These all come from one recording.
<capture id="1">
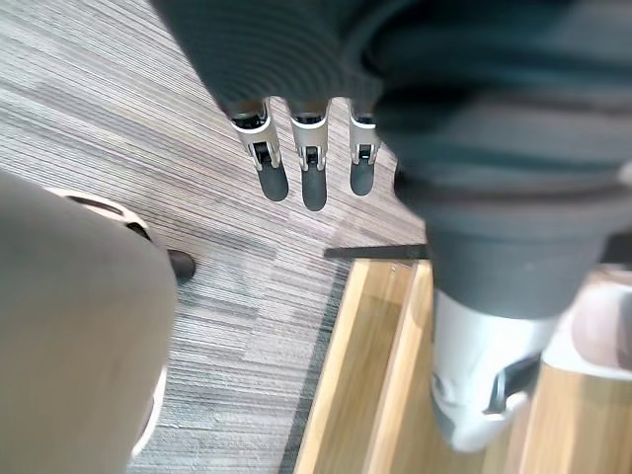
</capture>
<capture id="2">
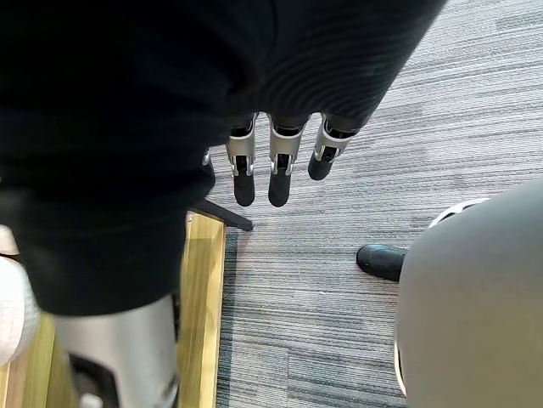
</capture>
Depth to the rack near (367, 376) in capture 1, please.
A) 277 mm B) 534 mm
B)

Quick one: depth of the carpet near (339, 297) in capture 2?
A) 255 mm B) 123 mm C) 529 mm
C)

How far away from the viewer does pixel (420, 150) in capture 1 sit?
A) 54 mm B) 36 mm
A)

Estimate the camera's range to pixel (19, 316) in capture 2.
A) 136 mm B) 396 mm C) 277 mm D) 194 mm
D)

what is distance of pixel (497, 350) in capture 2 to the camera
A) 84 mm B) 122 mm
B)

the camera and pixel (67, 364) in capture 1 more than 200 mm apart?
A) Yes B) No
B)

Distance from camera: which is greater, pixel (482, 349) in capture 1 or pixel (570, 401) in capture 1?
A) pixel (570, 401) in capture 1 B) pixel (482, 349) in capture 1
A)

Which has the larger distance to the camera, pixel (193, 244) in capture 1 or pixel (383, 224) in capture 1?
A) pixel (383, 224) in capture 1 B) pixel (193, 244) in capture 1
A)

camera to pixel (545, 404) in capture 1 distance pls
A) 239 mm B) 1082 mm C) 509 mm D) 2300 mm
A)

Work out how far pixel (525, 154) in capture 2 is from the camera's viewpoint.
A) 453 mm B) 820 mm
A)

